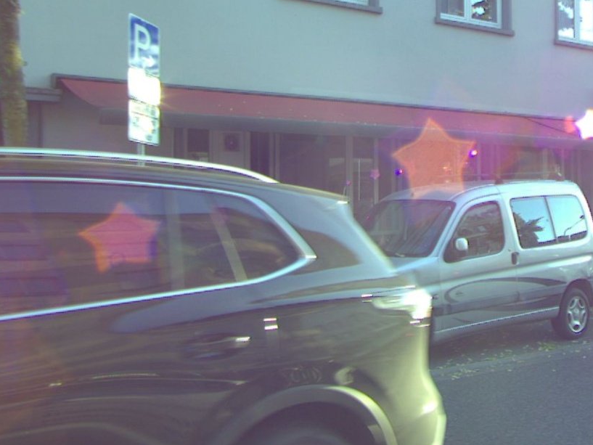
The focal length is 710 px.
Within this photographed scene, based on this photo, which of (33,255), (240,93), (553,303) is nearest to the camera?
(33,255)

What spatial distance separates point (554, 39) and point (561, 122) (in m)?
2.02

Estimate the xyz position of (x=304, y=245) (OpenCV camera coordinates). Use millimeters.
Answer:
(33, 82, 2789)

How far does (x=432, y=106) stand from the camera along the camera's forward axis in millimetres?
12362

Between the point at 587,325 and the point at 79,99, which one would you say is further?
the point at 79,99

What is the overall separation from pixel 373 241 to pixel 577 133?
34.6 feet

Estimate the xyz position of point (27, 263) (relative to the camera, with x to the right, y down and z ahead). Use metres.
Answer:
(-1.18, 0.17, 3.19)

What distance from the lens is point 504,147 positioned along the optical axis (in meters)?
14.0

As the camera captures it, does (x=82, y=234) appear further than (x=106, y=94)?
No

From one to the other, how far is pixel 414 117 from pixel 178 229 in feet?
24.5

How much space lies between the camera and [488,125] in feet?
37.0

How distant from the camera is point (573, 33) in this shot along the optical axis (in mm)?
15382

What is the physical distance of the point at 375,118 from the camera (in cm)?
976

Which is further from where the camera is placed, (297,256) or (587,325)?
(587,325)

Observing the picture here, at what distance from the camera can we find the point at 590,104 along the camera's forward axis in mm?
15480

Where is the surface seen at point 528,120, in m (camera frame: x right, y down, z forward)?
(4.29, -1.81, 13.02)

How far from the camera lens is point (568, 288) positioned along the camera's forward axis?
8.05 metres

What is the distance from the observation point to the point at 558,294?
796 centimetres

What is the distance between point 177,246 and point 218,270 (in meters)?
0.57

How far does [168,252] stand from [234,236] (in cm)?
40

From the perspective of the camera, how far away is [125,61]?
225 inches

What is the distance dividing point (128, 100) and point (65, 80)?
12.3 feet

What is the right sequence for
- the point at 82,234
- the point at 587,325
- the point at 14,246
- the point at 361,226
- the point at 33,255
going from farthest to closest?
the point at 587,325 → the point at 33,255 → the point at 361,226 → the point at 14,246 → the point at 82,234
